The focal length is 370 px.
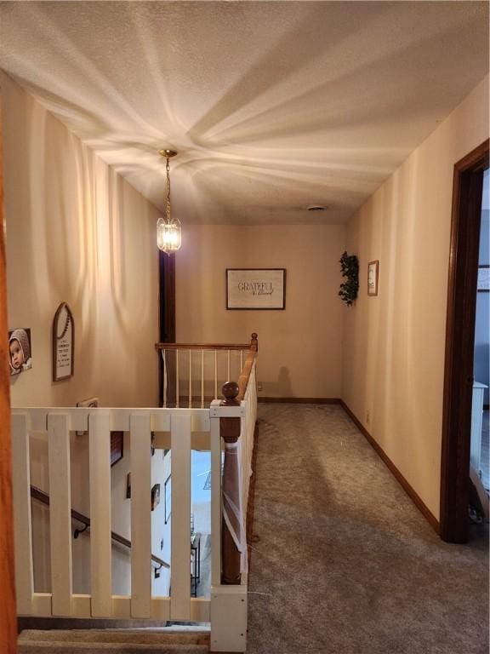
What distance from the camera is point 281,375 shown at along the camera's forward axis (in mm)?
5348

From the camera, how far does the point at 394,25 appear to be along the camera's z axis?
1472mm

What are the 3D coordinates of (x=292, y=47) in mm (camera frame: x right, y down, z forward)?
(205, -1213, 1611)

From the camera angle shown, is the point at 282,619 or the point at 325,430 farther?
the point at 325,430

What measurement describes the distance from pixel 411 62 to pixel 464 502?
2337mm

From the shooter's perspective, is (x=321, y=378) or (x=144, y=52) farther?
(x=321, y=378)

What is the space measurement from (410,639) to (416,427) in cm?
132

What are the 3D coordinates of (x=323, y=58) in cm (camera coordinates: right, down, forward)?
(36, -121, 168)

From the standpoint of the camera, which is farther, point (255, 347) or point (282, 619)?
point (255, 347)

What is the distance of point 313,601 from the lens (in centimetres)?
176

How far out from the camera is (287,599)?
5.85 feet

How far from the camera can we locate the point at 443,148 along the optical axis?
2.26 meters

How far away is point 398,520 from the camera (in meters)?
2.40

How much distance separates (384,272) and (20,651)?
3.41 m

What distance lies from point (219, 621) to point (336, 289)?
4348 mm

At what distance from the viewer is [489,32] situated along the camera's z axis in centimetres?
153

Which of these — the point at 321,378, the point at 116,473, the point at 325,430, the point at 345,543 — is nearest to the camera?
the point at 345,543

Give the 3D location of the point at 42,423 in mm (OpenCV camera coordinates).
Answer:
(-840, 400, 1537)

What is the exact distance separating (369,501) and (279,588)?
1.07m

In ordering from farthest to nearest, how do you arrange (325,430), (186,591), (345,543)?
(325,430) → (345,543) → (186,591)

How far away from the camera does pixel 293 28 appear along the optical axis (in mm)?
1503

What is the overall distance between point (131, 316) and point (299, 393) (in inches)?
108

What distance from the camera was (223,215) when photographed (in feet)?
15.5
